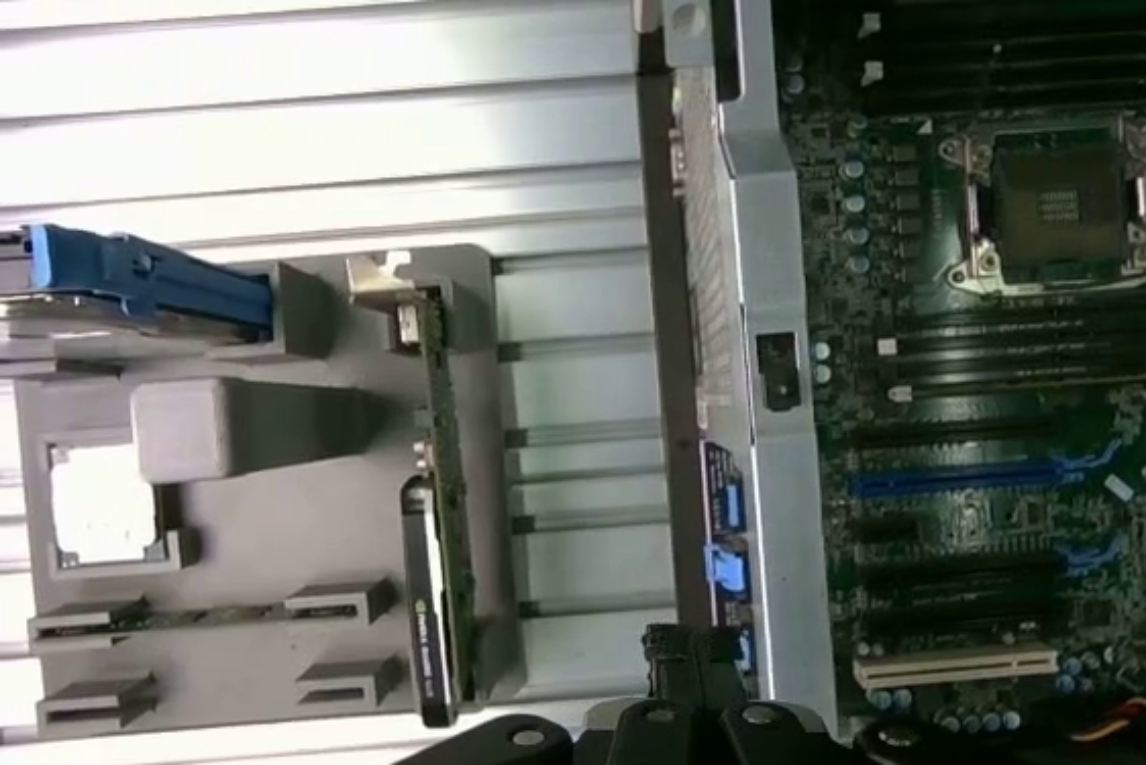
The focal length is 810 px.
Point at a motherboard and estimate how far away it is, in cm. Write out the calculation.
Location: (1051, 192)
Edges: (1039, 5), (1073, 721)
Size in the image = sqrt((1073 - 1039)**2 + (721 - 5)**2) = 717 px
True size ~ 31.3 cm
Distance = focal length * true size / size in the image = 810 * 31.3 / 717 = 35.4 cm
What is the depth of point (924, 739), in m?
0.102
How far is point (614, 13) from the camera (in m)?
0.365
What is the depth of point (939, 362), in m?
0.350
